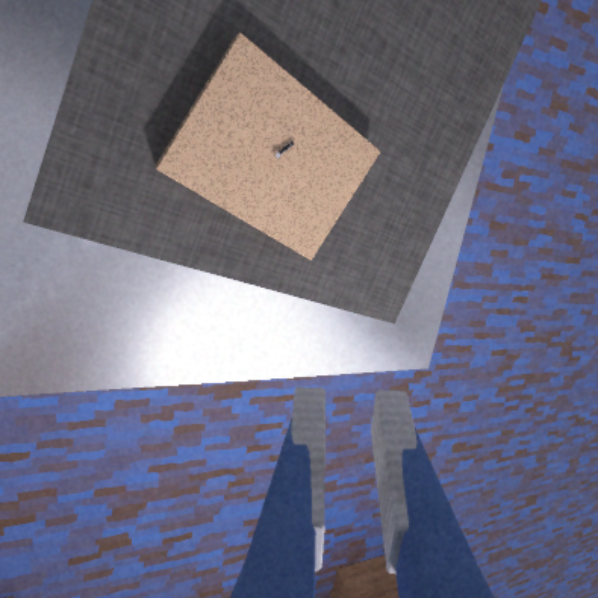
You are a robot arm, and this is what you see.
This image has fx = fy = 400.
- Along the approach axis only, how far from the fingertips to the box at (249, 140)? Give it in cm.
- approx. 26.3 cm
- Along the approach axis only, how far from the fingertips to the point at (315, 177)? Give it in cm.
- approx. 28.1 cm
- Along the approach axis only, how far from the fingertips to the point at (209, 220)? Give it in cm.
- approx. 26.6 cm
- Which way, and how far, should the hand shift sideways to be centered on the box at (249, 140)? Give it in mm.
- 73 mm left
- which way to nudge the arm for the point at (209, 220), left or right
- left
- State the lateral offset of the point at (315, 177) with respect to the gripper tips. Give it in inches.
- 0.7 in left
